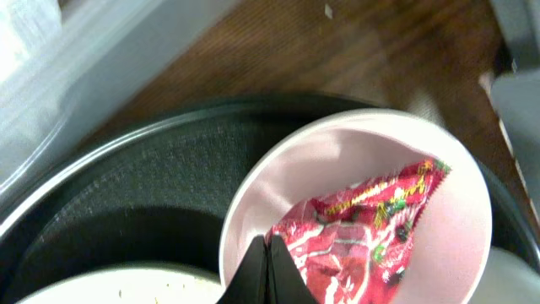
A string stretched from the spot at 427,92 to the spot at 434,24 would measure 4 cm.
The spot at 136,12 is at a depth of 13 cm.
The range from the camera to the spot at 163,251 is 15 cm.
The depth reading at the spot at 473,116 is 16 cm.
